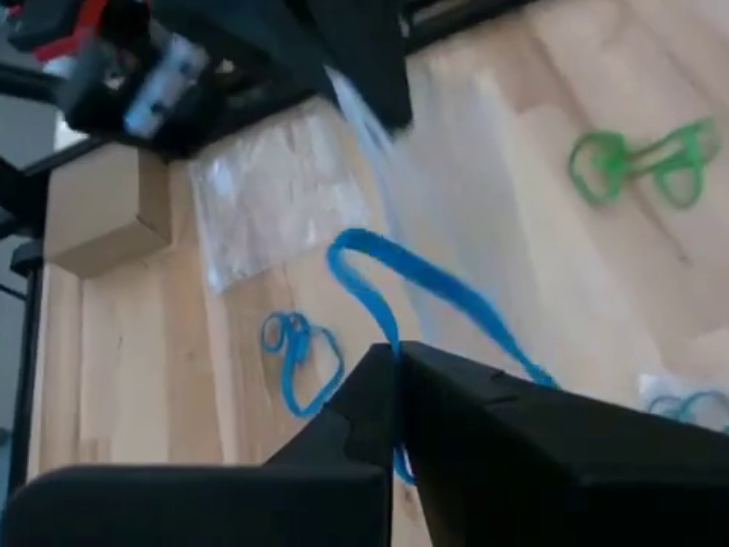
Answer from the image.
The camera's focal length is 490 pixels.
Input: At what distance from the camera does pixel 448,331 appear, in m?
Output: 0.359 meters from the camera.
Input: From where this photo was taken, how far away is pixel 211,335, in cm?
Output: It's about 41.3 centimeters away.
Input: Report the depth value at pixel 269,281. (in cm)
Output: About 42.0 centimeters.
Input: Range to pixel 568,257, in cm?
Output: About 36.0 centimeters from the camera.
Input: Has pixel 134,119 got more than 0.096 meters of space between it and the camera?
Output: Yes.
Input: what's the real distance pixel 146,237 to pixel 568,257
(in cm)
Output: Best guess: 36.4 centimeters.
